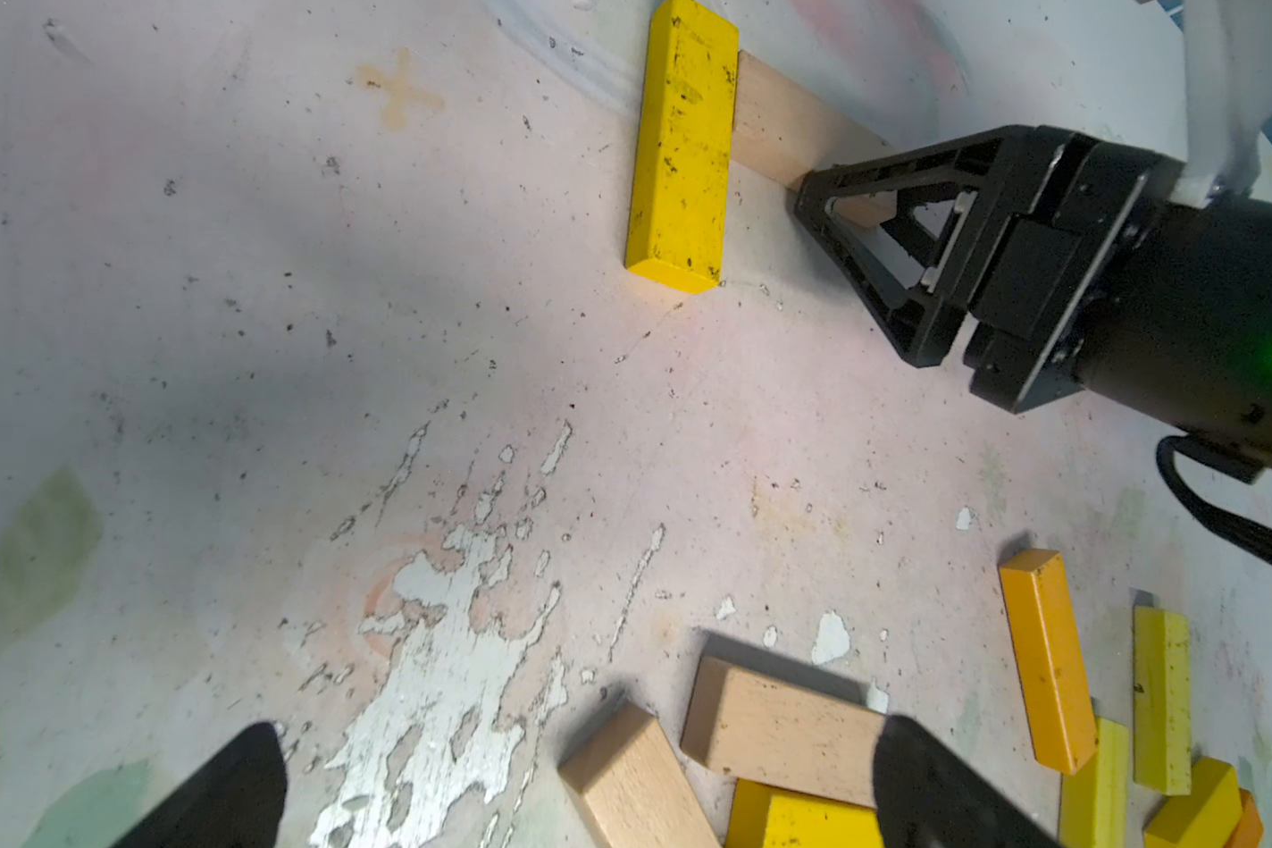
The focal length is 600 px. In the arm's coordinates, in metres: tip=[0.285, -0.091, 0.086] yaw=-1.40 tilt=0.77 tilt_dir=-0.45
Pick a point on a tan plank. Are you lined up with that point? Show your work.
Tan plank: at (624, 778)
Spot straight below the gripper: (439, 625)
Error right in the image: about 0.052 m
Error up in the image: about -0.042 m
Image right, in the arm's axes = (cos(yaw), sin(yaw)) = (cos(-1.40), sin(-1.40)) = (0.170, -0.985)
Image up, in the arm's axes = (-sin(yaw), cos(yaw)) = (0.985, 0.170)
Move = error right * image right + error up * image up = 0.052 * (0.170, -0.985) + (-0.042) * (0.985, 0.170) = (-0.033, -0.058) m
Goal = tip + move = (0.285, -0.091) + (-0.033, -0.058) = (0.252, -0.149) m
Length of the move = sqrt((-0.033)^2 + (-0.058)^2) = 0.067 m
Lined up (within 0.02 m)? 0.067 >= 0.02, so no
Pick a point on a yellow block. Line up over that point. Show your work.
Yellow block: at (678, 163)
Spot straight below the gripper: (439, 625)
Error right in the image: about 0.070 m
Error up in the image: about 0.132 m
Image right, in the arm's axes = (cos(yaw), sin(yaw)) = (cos(-1.40), sin(-1.40)) = (0.170, -0.985)
Image up, in the arm's axes = (-sin(yaw), cos(yaw)) = (0.985, 0.170)
Move = error right * image right + error up * image up = 0.070 * (0.170, -0.985) + 0.132 * (0.985, 0.170) = (0.142, -0.047) m
Goal = tip + move = (0.285, -0.091) + (0.142, -0.047) = (0.427, -0.138) m
Length of the move = sqrt(0.142^2 + (-0.047)^2) = 0.150 m
Lined up already (within 0.02 m)? 0.150 >= 0.02, so no
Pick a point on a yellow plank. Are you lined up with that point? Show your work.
Yellow plank: at (1160, 629)
Spot straight below the gripper: (439, 625)
Error right in the image: about 0.404 m
Error up in the image: about -0.043 m
Image right, in the arm's axes = (cos(yaw), sin(yaw)) = (cos(-1.40), sin(-1.40)) = (0.170, -0.985)
Image up, in the arm's axes = (-sin(yaw), cos(yaw)) = (0.985, 0.170)
Move = error right * image right + error up * image up = 0.404 * (0.170, -0.985) + (-0.043) * (0.985, 0.170) = (0.026, -0.405) m
Goal = tip + move = (0.285, -0.091) + (0.026, -0.405) = (0.311, -0.496) m
Length of the move = sqrt(0.026^2 + (-0.405)^2) = 0.406 m
Lined up (within 0.02 m)? 0.406 >= 0.02, so no
